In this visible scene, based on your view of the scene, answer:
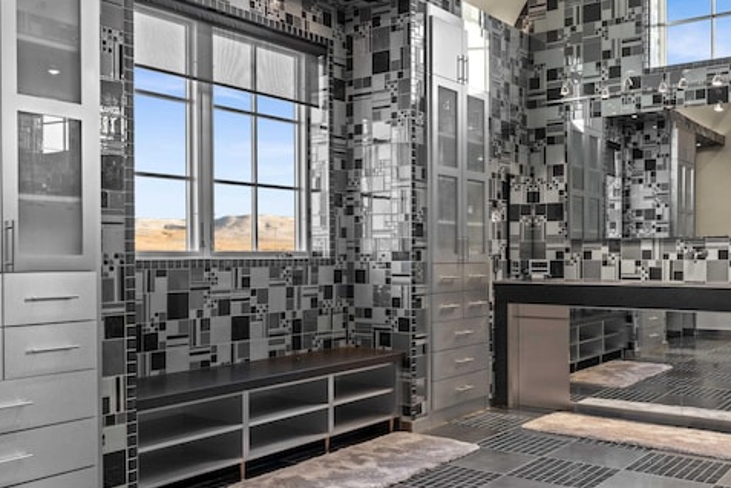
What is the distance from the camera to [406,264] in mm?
5243

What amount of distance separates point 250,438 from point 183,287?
903 mm

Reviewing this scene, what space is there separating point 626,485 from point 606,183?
275cm

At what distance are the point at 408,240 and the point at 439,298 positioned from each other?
0.47m

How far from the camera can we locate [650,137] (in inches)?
233

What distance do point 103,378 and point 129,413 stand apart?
210 millimetres

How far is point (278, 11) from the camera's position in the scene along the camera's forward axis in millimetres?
5079

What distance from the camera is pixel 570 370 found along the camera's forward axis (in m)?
5.75

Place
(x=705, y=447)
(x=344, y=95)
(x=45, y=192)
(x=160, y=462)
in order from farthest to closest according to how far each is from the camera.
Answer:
(x=344, y=95) > (x=705, y=447) > (x=160, y=462) > (x=45, y=192)

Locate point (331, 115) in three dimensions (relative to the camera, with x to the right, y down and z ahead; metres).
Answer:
(-0.23, -0.86, 5.47)

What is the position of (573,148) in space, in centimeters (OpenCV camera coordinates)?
(162, -74, 629)

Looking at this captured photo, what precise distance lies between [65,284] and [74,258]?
11 centimetres

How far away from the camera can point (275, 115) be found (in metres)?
5.15

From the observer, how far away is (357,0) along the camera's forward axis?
211 inches

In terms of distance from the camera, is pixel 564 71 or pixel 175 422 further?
pixel 564 71

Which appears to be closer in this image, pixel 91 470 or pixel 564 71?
pixel 91 470

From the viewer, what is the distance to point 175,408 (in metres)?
4.01

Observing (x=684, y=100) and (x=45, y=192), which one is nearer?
(x=45, y=192)

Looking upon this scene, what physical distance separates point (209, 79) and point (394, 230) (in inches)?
60.1

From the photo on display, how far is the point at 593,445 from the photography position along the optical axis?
15.8 feet

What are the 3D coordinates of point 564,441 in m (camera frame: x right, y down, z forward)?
(1.23, 1.21, 4.93)

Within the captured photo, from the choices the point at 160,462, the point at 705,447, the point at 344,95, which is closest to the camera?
the point at 160,462

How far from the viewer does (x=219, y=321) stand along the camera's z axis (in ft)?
15.2
